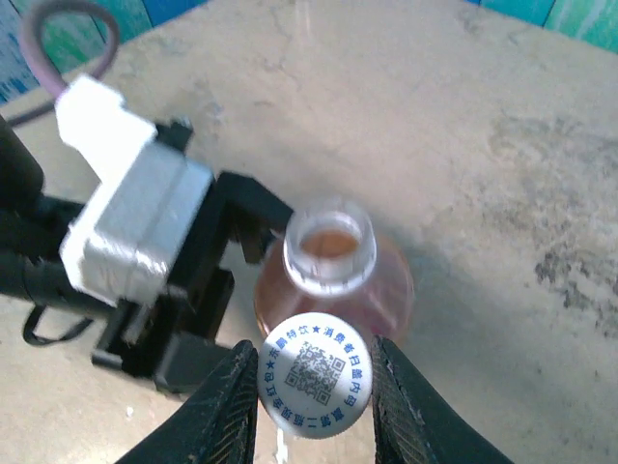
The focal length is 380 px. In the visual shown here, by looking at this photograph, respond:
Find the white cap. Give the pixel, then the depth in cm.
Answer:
(314, 375), 9.1 cm

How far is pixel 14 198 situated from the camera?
15.4cm

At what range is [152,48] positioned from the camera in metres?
0.520

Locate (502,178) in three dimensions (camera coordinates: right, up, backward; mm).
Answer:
(180, 48, -351)

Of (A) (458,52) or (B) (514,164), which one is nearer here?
(B) (514,164)

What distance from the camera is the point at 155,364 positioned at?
0.150 metres

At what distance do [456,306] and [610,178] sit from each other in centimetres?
20.2

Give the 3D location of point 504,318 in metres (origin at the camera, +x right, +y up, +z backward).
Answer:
(0.145, -0.066, -0.279)

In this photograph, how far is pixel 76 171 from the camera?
1.306 feet

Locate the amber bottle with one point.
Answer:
[381, 285]

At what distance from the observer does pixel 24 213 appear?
16.1 centimetres

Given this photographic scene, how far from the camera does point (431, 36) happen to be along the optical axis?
1.595 feet

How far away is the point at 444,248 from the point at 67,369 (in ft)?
1.016

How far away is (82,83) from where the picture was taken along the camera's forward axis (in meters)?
0.123

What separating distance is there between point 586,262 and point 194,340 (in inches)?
12.06

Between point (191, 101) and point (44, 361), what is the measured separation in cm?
30.5

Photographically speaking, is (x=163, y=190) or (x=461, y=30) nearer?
(x=163, y=190)

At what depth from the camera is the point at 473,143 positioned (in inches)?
14.85

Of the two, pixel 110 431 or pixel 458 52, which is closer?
pixel 110 431
